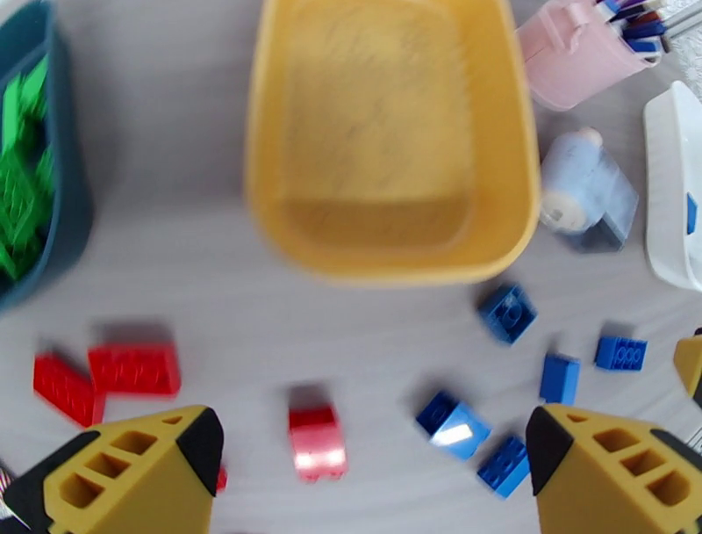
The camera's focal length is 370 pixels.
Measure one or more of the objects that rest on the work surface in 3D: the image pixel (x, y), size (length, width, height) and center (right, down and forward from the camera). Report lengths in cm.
red toy brick: [316, 436]; [4.5, 3.1, 3.1]; [-2.3, 11.2, 21.8] cm

